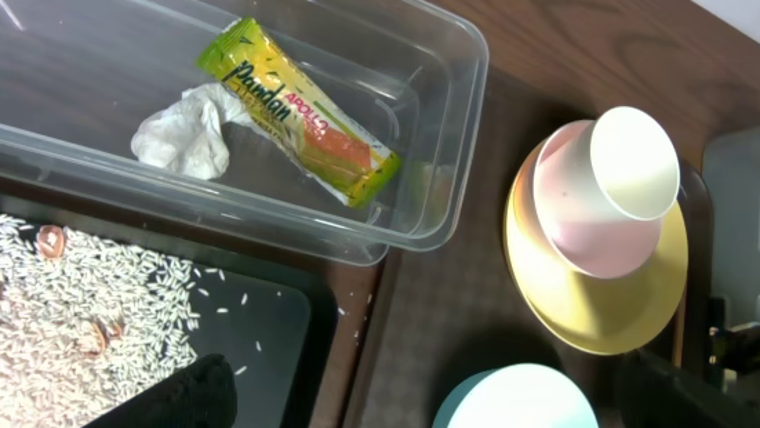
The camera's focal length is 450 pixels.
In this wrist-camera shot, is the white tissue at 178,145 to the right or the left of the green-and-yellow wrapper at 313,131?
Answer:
left
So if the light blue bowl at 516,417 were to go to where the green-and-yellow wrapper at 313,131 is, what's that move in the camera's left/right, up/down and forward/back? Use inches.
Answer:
left 5.4, then up 7.8, then back 1.2
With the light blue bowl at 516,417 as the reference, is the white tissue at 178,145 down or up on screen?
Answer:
up
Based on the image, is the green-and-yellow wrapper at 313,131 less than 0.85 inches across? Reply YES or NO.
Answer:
NO.
